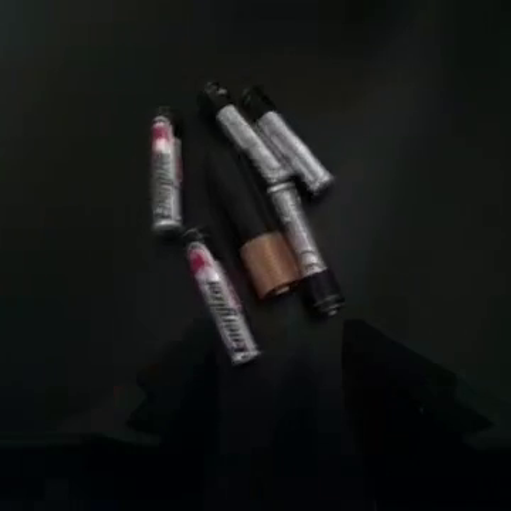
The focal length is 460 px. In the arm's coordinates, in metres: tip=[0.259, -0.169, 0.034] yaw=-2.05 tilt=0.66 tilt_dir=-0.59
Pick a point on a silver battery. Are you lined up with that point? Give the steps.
Silver battery: pixel (278, 135)
Spot straight below the gripper: (258, 351)
Error right in the picture ≈ 0.007 m
Error up in the picture ≈ 0.068 m
Picture right, in the arm's axes = (cos(yaw), sin(yaw)) = (cos(-2.05), sin(-2.05)) = (-0.461, -0.887)
Picture up, in the arm's axes = (-sin(yaw), cos(yaw)) = (0.887, -0.461)
Move = error right × picture right + error up × picture up = 0.007 × (-0.461, -0.887) + 0.068 × (0.887, -0.461) = (0.057, -0.038) m
Goal = tip + move = (0.259, -0.169) + (0.057, -0.038) = (0.316, -0.207) m
Distance to move = √(0.057² + (-0.038)²) = 0.069 m
Lined up (within 0.02 m)? 0.069 ≥ 0.02, so no
